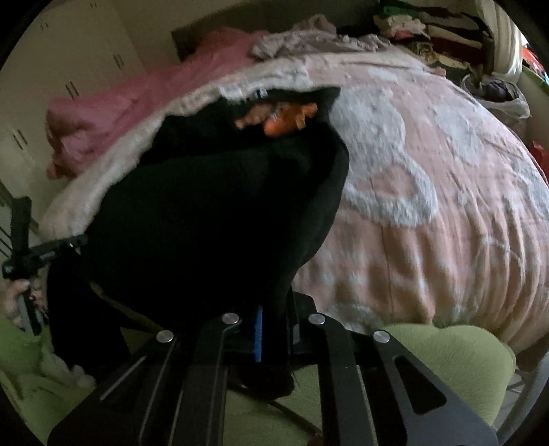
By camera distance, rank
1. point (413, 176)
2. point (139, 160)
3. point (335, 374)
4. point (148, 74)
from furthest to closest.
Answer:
point (148, 74)
point (139, 160)
point (413, 176)
point (335, 374)

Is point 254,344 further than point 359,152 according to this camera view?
No

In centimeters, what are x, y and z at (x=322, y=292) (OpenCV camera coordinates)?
(3.9, 5.3, 15.7)

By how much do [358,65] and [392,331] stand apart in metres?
0.736

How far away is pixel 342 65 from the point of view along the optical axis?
524mm

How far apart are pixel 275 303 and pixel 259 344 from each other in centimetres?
2.7

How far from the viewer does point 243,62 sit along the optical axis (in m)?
0.833

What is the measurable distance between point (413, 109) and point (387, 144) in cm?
14.4

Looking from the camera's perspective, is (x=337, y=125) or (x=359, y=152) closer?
(x=359, y=152)

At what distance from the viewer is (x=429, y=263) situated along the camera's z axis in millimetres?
132

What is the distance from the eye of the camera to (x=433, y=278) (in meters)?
0.127

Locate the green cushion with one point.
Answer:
[446,357]

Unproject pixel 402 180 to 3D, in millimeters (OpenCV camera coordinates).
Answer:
(126, -43, 175)

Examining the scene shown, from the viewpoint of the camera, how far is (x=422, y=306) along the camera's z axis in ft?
0.408

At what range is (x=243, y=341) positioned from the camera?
0.218 ft

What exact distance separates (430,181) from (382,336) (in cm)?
17.9

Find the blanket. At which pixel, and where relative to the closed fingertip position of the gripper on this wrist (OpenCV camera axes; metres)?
(428, 192), offset (0.147, -0.067, 0.030)

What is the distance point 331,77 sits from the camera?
0.424 m

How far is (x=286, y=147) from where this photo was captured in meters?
0.218
